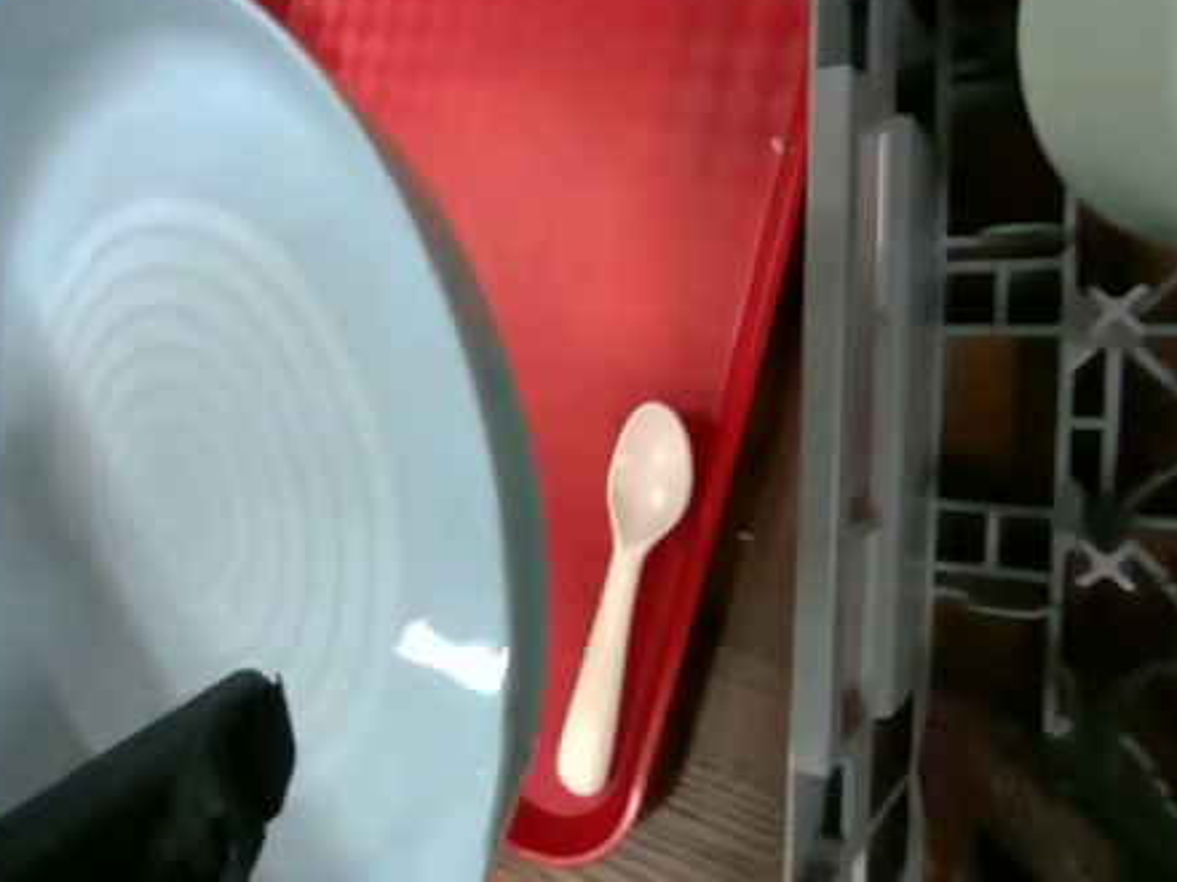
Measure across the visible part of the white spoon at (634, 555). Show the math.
Physical size ≈ 15.4 cm
Opposite edges: (587, 794), (665, 406)
Size in pixels = sqrt((665 - 587)^2 + (794 - 406)^2) = 396 px
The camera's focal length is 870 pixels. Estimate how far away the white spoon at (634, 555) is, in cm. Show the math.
Depth = focal length * physical size / size in pixels = 870 * 15.4 / 396 = 33.8 cm
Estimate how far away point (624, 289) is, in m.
0.331
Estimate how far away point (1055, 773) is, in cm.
6.9
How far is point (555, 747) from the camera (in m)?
0.350
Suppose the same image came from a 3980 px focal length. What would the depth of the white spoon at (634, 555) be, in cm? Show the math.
Depth = focal length * physical size / size in pixels = 3980 * 15.4 / 396 = 154.8 cm
